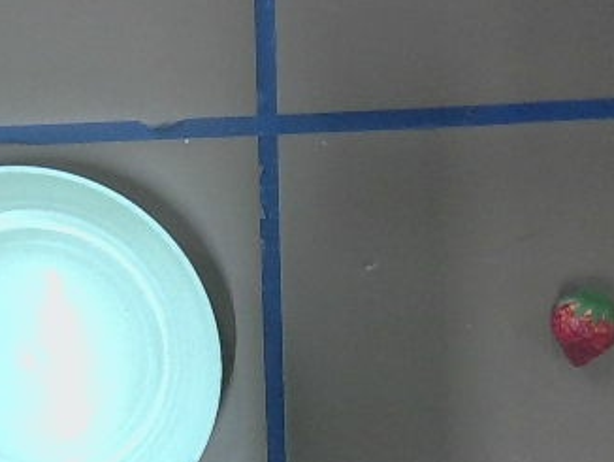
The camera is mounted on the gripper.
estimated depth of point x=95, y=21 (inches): 17.1
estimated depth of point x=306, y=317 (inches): 18.0
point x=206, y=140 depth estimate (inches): 17.5
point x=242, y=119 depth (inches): 17.5
